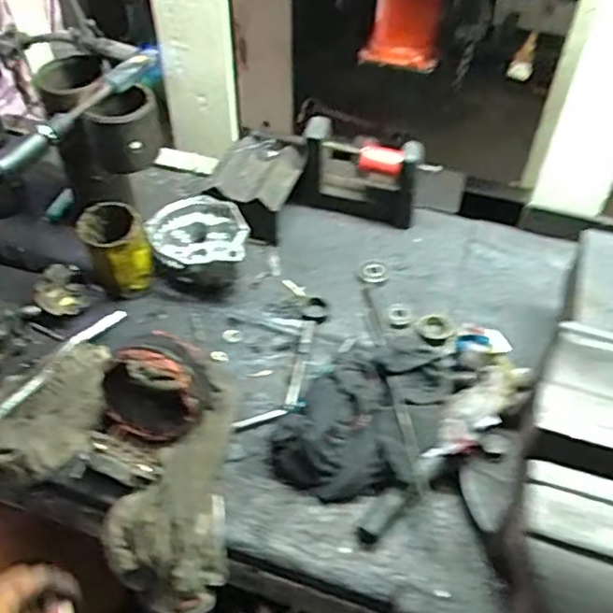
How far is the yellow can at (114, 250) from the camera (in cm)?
84.5
